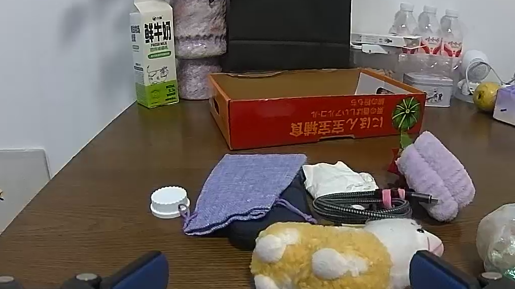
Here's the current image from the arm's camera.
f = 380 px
If a fog effect that thickens with distance were added to this image, which of the yellow-and-white plush toy or the white bottle cap located at column 168, row 201 would stay more clearly visible?
A. the white bottle cap
B. the yellow-and-white plush toy
Answer: B
Would a depth camera at this viewpoint give the yellow-and-white plush toy a lesser depth reading than the white bottle cap located at column 168, row 201?
A. yes
B. no
Answer: A
To get the lilac fluffy cloth located at column 433, row 171 out of the picture by the longest sideways route, do I slide it right or left?
A. left
B. right
Answer: A
After turning the printed photo 180 degrees, which side of the white bottle cap located at column 168, row 201 is the yellow-and-white plush toy on, right or left?
A. right
B. left
Answer: B
Suppose the yellow-and-white plush toy gets towed away from the white bottle cap located at column 168, row 201. Which side of the yellow-and-white plush toy is at the back, right or left?
A. left
B. right
Answer: A
